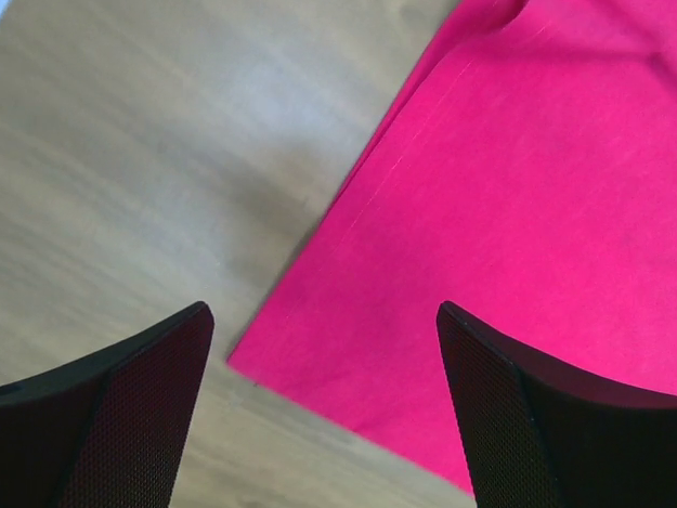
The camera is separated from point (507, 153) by 9.0in.
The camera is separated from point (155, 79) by 8.0in.
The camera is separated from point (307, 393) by 9.8in.
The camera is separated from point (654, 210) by 9.7in.
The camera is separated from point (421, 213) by 9.1in.
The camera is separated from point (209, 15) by 7.9in.
